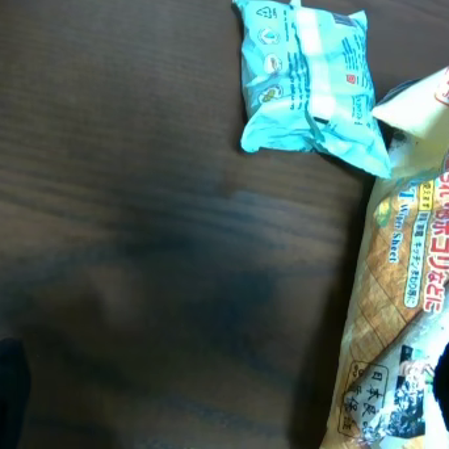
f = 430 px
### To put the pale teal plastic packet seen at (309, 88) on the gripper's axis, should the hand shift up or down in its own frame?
Up

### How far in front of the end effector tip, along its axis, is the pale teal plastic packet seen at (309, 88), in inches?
Approx. 6 inches

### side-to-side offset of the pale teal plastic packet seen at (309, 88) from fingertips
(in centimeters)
Right 4 centimeters

